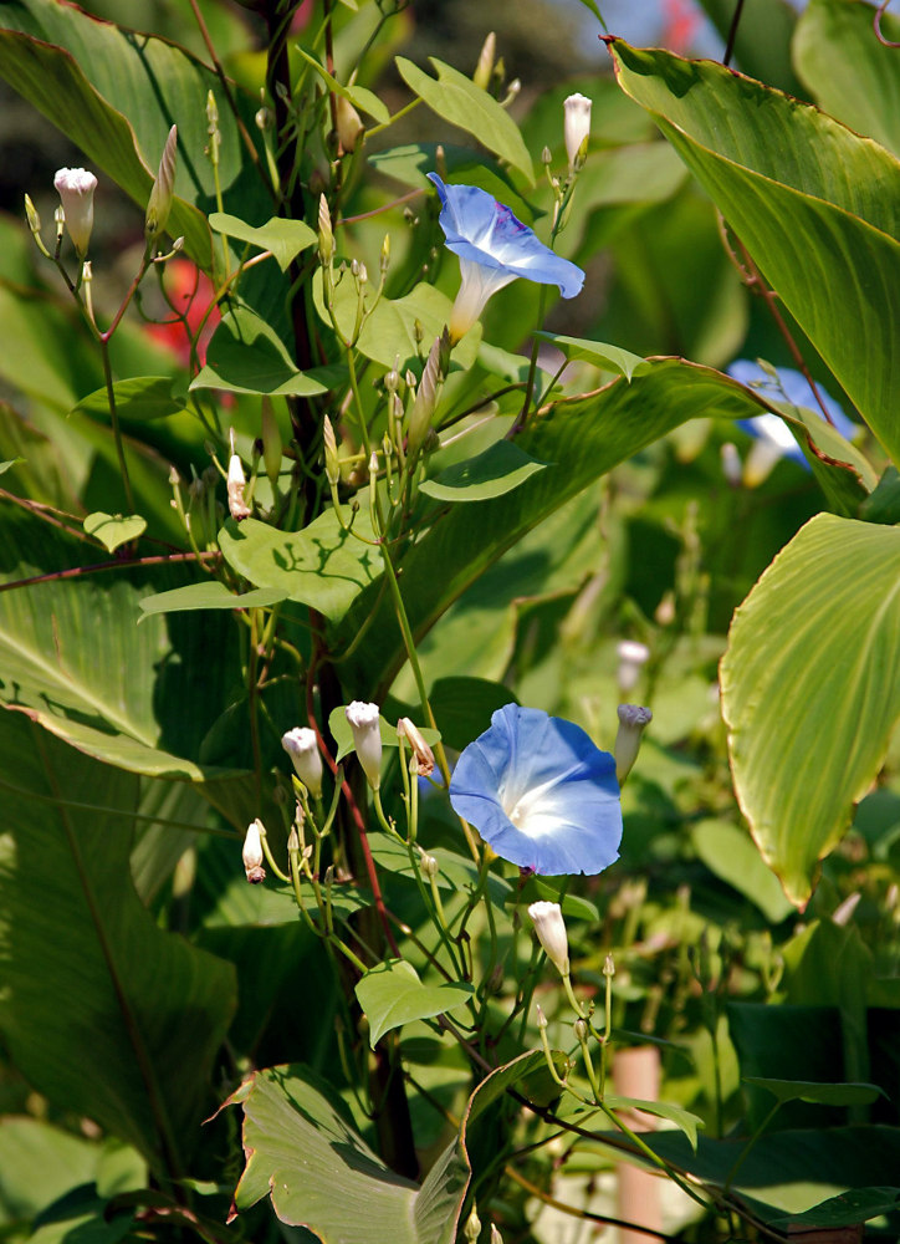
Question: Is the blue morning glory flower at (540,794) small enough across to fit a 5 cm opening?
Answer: No.

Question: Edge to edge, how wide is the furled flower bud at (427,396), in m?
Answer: Approximately 0.009 m.

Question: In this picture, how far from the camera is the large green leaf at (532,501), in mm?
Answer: Approximately 786 mm.

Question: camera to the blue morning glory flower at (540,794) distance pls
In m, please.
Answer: Approximately 0.759 m.

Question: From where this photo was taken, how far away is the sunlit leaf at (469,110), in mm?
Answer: Approximately 749 mm.

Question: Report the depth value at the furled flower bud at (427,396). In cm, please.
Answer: Approximately 69.8 cm.

